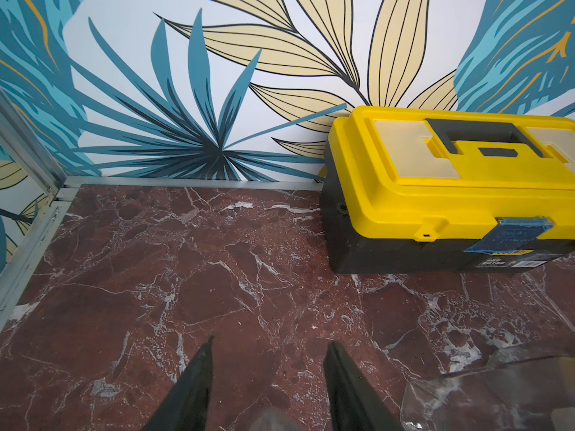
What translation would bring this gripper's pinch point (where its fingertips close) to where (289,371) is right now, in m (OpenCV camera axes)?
(0.008, 0.130, 0.204)

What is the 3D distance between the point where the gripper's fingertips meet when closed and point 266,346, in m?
0.242

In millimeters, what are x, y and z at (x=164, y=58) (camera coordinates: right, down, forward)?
(-167, -200, 314)

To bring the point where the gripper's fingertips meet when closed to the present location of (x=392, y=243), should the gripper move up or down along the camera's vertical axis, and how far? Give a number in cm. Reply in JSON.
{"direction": "up", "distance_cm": 2.1}

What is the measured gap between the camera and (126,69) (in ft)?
1.042

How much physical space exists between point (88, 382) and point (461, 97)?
640 mm

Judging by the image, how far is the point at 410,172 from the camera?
264 millimetres

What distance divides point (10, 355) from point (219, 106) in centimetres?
39.8

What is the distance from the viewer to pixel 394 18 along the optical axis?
31.9cm

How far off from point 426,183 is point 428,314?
0.687ft

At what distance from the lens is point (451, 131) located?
32.4cm

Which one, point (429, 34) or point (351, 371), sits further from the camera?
point (429, 34)

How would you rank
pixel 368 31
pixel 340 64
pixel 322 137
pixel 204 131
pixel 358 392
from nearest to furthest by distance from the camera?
pixel 358 392, pixel 368 31, pixel 340 64, pixel 204 131, pixel 322 137

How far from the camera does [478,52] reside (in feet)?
1.191

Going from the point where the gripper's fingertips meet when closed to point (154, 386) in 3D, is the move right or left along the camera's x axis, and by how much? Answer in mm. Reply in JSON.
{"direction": "left", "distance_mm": 146}

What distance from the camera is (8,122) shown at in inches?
13.05

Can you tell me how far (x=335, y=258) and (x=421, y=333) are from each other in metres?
0.149

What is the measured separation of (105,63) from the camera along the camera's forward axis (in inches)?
12.18

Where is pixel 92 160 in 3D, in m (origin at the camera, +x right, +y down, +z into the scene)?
(-0.360, -0.096, 0.419)

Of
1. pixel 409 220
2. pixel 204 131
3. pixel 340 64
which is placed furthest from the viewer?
pixel 204 131

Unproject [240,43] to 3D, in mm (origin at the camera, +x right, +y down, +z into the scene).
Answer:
(-63, -212, 314)

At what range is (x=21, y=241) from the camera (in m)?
0.383

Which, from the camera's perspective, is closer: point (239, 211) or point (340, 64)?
point (340, 64)

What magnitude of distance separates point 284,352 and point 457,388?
22.0 cm

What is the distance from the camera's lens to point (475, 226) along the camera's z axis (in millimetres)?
270

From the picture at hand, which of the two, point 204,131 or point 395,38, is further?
point 204,131

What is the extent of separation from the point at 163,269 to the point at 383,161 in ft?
1.062
